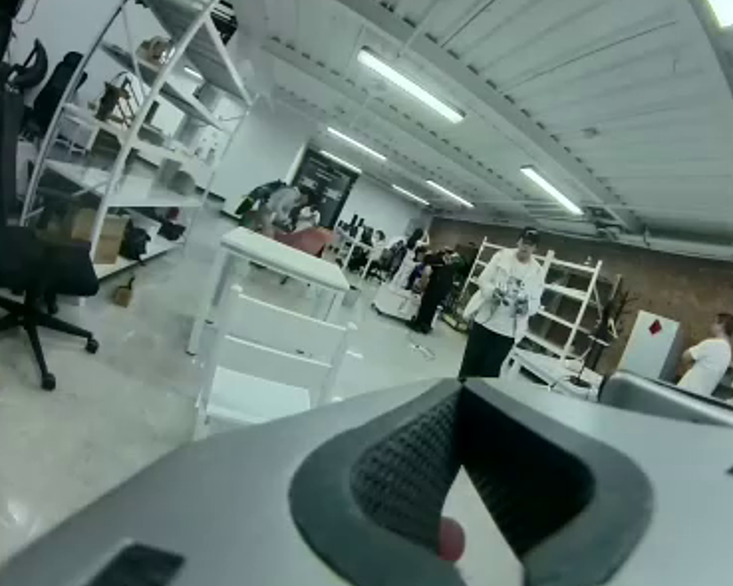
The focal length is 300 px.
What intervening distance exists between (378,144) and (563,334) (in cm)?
480.7

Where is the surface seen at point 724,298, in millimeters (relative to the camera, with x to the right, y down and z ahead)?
(4246, 361, 2048)

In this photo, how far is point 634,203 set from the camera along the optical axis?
2873mm

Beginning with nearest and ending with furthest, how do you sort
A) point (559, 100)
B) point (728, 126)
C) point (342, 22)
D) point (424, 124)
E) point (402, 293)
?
point (728, 126), point (559, 100), point (342, 22), point (424, 124), point (402, 293)

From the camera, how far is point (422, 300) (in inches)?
180.82

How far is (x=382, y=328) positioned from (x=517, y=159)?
3097 mm

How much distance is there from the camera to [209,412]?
38.63 inches

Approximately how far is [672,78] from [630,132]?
2.773ft

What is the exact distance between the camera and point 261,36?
3.181m

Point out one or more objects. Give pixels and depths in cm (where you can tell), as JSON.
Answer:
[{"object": "table", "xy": [289, 257]}, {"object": "white chair", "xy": [267, 364], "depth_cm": 95.0}]

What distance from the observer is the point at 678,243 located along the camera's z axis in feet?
8.094

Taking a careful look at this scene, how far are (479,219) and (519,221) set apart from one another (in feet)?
2.739

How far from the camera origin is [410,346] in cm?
384.6

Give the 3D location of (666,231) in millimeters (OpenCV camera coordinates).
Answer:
(4452, -737, 2983)

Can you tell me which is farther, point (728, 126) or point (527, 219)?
point (527, 219)

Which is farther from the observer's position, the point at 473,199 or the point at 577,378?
the point at 473,199

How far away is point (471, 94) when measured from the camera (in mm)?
2284

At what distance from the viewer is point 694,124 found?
118.5 cm
